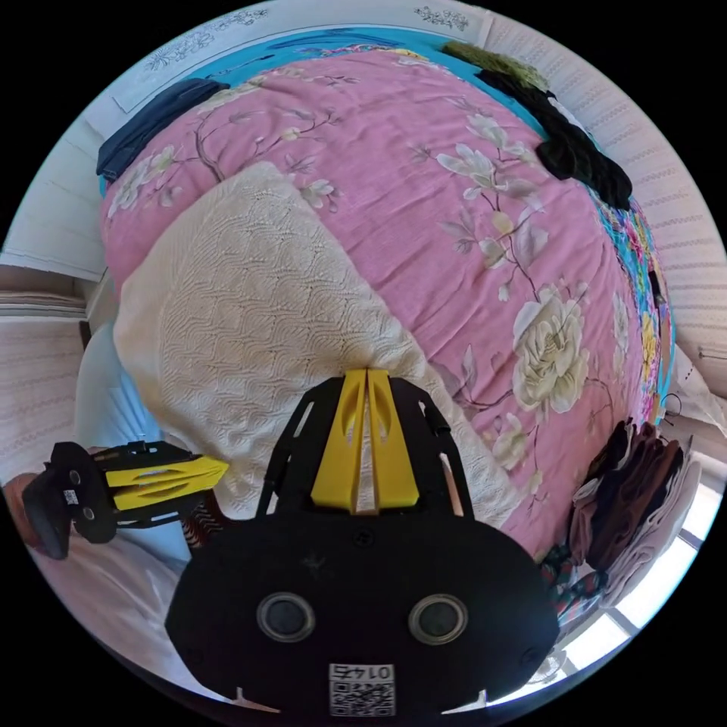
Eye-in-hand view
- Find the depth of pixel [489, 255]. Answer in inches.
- 7.7 inches.
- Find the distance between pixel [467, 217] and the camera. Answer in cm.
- 18.6 centimetres.
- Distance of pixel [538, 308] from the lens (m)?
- 0.210 metres.
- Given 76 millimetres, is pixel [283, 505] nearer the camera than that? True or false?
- True.
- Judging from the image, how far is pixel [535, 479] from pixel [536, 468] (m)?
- 0.022 metres.
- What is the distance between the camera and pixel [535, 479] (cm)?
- 21.9 centimetres.
